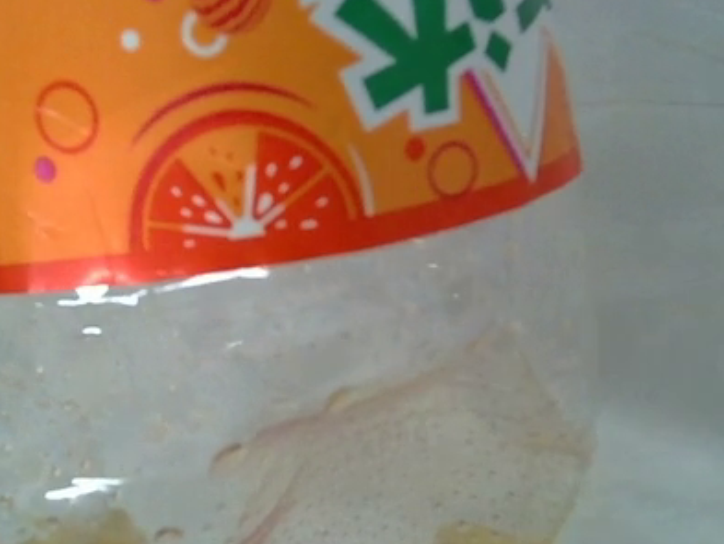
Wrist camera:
Find the distance between the spot at <612, 425> and the camera. In m, please.
0.146 meters.
What depth would a depth sensor at the camera report for the spot at <581, 128>, in m?
0.155 meters.
How far does the spot at <675, 260> lie from the point of view of this shot, in m?
0.148 meters.
Depth estimate for the spot at <656, 378>, please. In m, please.
0.146 meters.
How far off is the spot at <721, 478> from whoever took this picture, in m?
0.142 meters.
